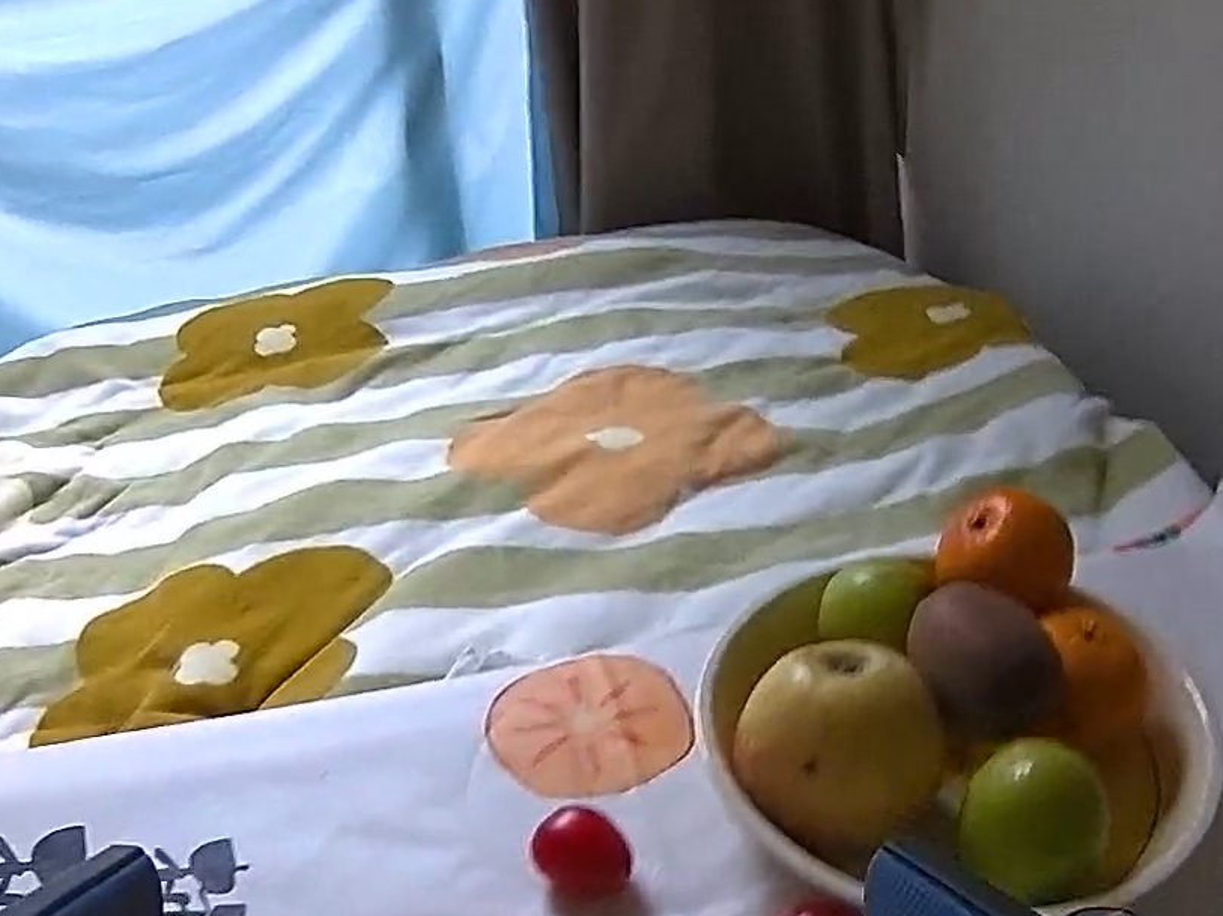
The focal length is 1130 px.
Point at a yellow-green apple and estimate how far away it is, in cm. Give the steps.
Location: (837, 743)
Opposite edges: (759, 813), (923, 677)
Size in pixels = √((923 − 759)² + (813 − 677)²) = 213 px
Real size ≈ 7.1 cm
Distance from the camera = focal length × real size / size in pixels = 1130 × 7.1 / 213 = 37.7 cm
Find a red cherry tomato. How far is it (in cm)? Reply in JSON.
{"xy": [581, 849], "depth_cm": 37.3}
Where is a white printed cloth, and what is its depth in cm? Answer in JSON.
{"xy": [292, 838], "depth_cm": 41.6}
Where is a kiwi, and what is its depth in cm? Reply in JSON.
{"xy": [984, 658], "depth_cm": 35.5}
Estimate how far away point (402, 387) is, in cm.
112.9
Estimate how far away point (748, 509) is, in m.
0.897
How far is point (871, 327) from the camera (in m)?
1.140
